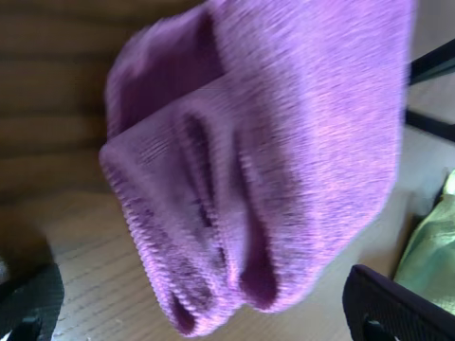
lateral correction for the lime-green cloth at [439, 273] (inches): right: 9.2
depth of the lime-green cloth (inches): 11.7
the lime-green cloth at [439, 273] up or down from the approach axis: down
